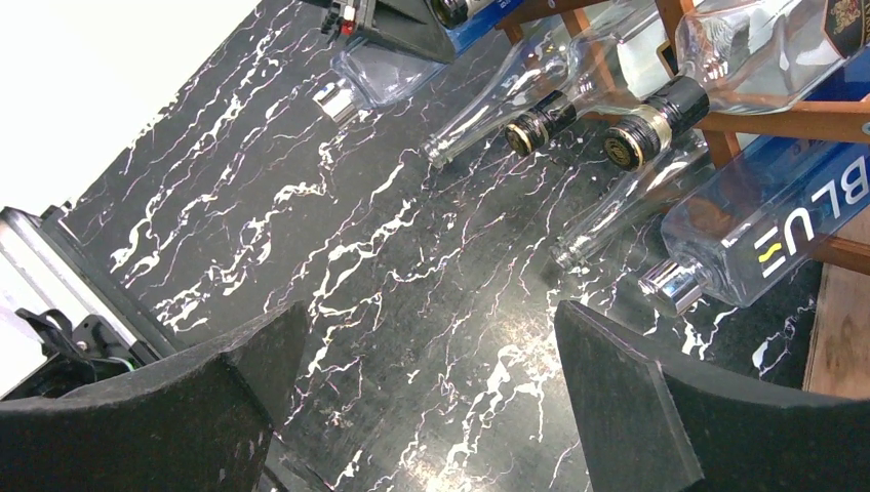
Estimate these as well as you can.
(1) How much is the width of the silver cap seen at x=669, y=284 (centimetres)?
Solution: 3.3 cm
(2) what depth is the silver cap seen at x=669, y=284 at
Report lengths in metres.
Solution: 0.284 m
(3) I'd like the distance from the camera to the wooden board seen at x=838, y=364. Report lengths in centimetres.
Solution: 38.0 cm
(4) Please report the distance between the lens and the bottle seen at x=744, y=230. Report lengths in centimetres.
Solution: 26.7 cm
